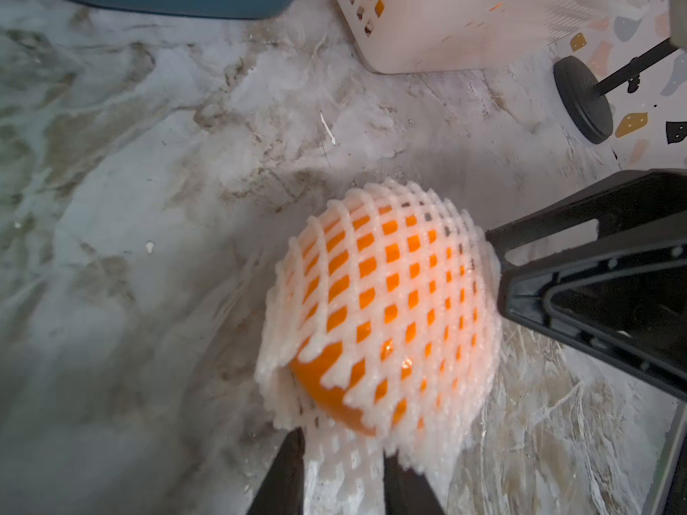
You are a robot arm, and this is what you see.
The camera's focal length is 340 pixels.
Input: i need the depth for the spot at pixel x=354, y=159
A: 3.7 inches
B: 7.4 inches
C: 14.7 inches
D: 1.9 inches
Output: B
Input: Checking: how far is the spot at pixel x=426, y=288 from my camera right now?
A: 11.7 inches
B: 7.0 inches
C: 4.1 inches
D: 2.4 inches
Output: C
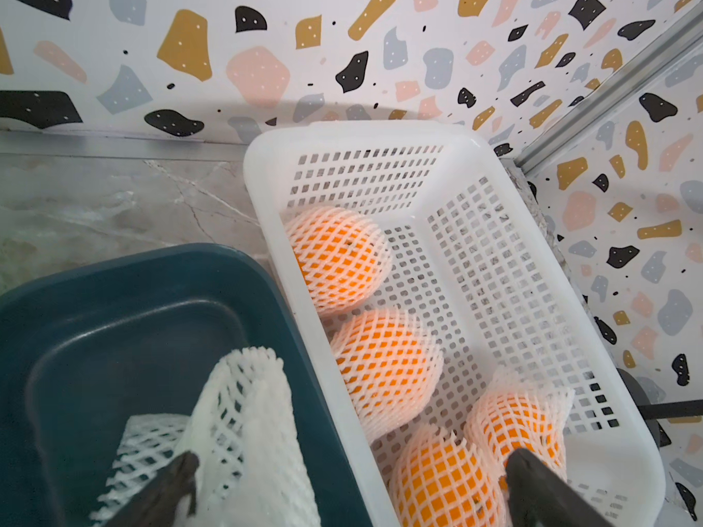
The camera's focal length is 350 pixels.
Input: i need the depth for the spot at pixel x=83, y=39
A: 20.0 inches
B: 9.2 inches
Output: B
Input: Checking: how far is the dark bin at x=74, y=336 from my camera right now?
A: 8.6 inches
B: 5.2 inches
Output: A
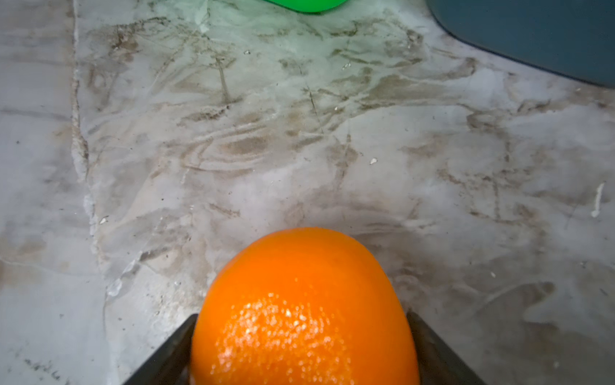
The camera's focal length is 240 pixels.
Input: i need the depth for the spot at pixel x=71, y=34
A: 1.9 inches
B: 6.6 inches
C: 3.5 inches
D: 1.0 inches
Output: B
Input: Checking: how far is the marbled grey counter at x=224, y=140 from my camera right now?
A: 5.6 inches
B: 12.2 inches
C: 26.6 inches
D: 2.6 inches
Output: A
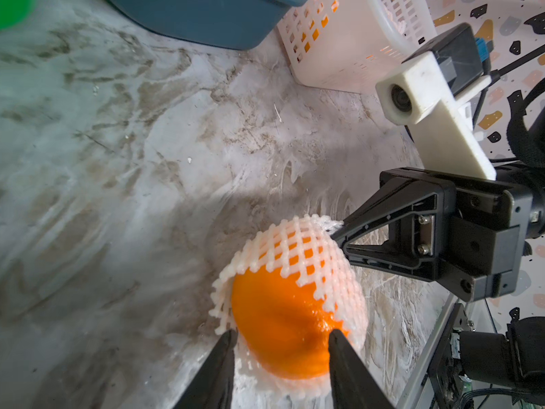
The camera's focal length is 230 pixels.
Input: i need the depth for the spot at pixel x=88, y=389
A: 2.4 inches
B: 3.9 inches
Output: B
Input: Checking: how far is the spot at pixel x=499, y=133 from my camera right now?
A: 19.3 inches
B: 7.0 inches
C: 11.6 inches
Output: A
